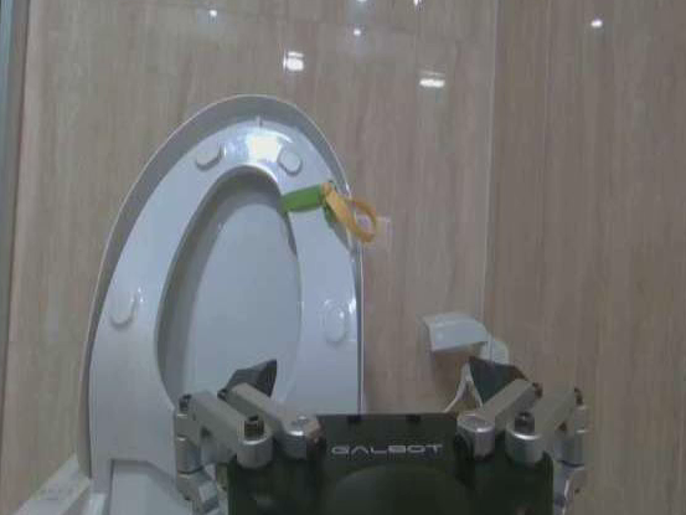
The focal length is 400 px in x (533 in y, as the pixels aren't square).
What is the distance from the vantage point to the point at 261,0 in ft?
3.04

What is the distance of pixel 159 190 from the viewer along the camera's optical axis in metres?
0.64

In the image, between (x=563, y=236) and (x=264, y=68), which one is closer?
(x=563, y=236)

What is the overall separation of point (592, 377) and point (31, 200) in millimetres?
1111

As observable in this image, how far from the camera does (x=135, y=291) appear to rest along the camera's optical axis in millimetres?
569

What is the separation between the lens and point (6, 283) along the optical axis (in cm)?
89.5

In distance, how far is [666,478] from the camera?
393 mm

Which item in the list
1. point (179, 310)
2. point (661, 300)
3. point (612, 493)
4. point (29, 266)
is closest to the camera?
point (661, 300)

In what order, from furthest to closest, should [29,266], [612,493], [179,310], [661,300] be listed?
1. [29,266]
2. [179,310]
3. [612,493]
4. [661,300]

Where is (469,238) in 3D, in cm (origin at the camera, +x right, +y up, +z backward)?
(28.3, 3.1, -88.7)

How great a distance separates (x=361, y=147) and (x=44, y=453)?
828 mm

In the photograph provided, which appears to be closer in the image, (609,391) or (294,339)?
(609,391)

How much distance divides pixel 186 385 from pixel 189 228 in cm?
17.3

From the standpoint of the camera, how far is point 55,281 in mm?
892

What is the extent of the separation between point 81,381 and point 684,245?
28.23 inches

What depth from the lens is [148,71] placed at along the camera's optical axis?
36.29 inches

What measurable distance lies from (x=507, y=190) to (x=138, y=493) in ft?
2.55

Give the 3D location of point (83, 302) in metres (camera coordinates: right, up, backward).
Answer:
(-0.560, -0.072, -0.887)

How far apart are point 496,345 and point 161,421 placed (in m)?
0.58

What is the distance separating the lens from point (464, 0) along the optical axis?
922 mm

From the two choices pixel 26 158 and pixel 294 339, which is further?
pixel 26 158

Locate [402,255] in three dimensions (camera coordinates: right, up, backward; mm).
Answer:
(132, 4, -887)

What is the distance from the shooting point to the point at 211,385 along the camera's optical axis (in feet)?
1.95
